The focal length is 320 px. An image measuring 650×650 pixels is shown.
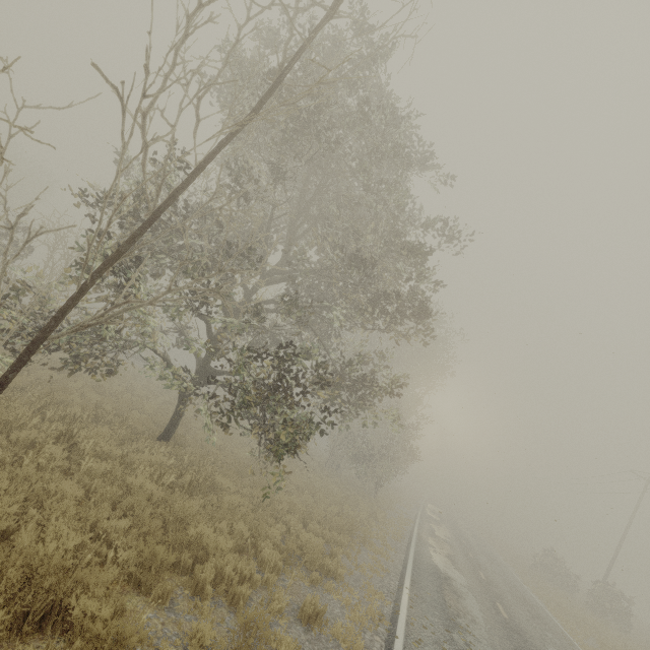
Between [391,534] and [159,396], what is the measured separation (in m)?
16.1

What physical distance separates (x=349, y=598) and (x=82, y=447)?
24.9ft

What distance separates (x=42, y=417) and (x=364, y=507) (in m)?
15.2

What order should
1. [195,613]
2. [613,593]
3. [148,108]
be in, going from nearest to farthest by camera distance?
[195,613], [148,108], [613,593]

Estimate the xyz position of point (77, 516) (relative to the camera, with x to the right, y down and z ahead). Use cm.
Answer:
(-442, 342, 580)

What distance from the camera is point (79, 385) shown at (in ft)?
42.2

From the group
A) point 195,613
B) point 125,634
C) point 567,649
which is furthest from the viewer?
point 567,649

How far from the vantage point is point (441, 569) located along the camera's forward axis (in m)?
14.3

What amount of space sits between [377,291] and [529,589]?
24415mm

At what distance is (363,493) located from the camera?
73.7 feet

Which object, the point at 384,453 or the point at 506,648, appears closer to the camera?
the point at 506,648

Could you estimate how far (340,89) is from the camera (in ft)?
34.9

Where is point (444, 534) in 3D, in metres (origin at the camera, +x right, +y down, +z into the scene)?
(8.92, 15.67, 24.28)

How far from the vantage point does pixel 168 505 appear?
756cm

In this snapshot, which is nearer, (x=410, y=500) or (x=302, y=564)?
(x=302, y=564)

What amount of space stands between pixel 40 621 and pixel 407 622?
7.85 meters

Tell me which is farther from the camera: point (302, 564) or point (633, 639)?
point (633, 639)

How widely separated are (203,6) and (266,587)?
10.8m

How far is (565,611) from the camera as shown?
773 inches

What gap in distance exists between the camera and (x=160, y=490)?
7.57 meters

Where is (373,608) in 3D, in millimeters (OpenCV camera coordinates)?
(1146, 6745, 7723)
